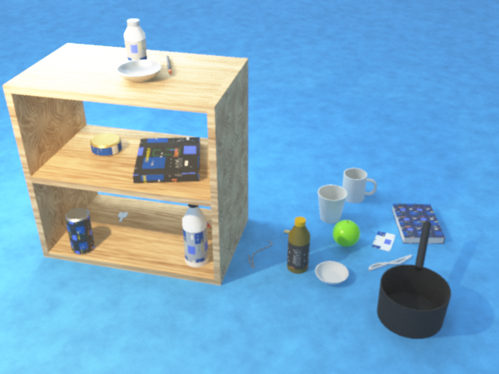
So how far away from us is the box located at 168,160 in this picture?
5ft
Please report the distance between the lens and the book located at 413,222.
6ft
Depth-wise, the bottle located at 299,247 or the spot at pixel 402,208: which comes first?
the bottle located at 299,247
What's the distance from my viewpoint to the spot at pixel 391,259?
5ft
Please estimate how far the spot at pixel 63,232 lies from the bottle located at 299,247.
2ft
